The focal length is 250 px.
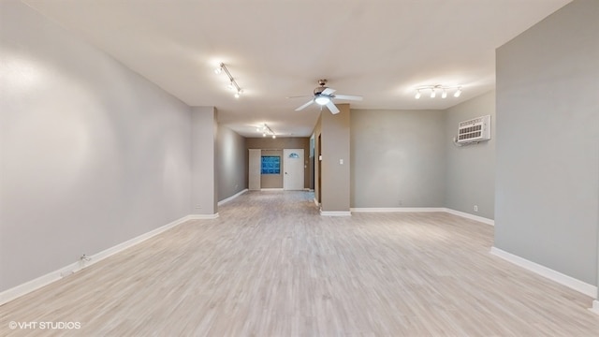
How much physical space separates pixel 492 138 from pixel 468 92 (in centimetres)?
108

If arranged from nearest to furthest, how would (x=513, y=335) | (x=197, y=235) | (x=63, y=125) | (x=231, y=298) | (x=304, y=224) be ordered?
(x=513, y=335)
(x=231, y=298)
(x=63, y=125)
(x=197, y=235)
(x=304, y=224)

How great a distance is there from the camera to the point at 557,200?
2570mm

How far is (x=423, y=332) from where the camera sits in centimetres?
178

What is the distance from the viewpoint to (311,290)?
2.42 metres

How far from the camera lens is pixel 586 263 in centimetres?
234

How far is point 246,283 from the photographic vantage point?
259 centimetres

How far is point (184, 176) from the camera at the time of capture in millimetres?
5684

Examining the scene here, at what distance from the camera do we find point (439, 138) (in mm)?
6785

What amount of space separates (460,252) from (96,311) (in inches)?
167

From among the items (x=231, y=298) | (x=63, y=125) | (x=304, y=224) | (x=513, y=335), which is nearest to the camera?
(x=513, y=335)

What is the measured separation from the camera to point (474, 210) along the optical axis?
574 centimetres

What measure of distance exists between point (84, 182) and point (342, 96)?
144 inches

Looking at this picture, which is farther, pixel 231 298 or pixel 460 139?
pixel 460 139

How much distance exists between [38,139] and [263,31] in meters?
2.52

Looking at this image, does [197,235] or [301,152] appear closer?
[197,235]

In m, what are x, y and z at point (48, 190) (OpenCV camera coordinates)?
(-2.55, 0.22, 2.52)

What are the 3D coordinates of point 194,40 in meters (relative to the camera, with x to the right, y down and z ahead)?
(-1.26, -1.53, 2.98)

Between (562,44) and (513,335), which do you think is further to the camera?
(562,44)

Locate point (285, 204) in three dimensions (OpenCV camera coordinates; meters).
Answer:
(-0.45, 1.19, 8.17)

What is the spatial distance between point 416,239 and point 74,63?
210 inches

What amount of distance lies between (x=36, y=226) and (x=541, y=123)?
5330mm

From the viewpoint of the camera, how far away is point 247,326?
1868 mm
